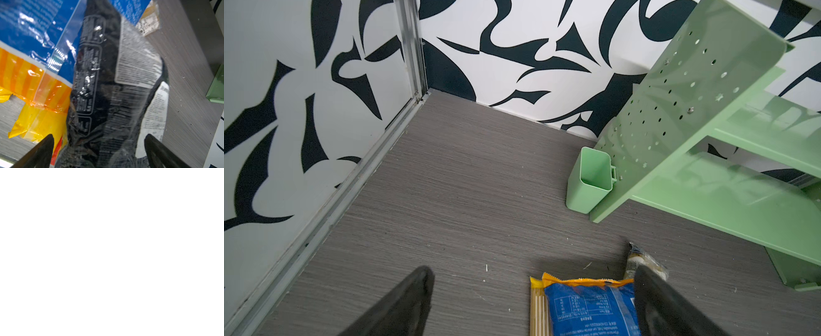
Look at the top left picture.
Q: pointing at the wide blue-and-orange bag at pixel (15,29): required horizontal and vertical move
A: Left by 7.2 cm, up by 9.1 cm.
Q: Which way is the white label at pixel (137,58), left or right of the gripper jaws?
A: Right.
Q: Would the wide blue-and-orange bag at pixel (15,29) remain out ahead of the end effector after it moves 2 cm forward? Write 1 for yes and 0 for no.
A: 1
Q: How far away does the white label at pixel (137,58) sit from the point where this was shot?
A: Roughly 9.9 cm.
